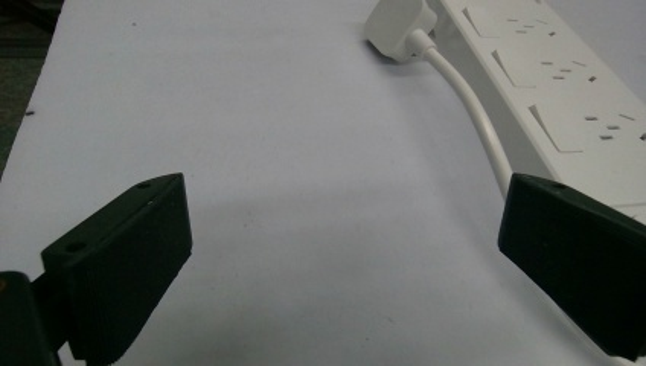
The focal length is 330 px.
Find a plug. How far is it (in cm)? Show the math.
Position in the image: (402, 19)
Edge pixels: (364, 31), (430, 31)
Size in the image = 430 - 364 = 66 px
Physical size ≈ 4.1 cm
Distance from the camera = focal length * physical size / size in the image = 330 * 4.1 / 66 = 20.5 cm
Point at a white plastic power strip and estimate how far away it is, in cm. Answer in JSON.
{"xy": [566, 112], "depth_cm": 16.7}
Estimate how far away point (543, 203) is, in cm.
8.2
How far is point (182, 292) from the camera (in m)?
0.118
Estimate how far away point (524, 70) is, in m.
0.182
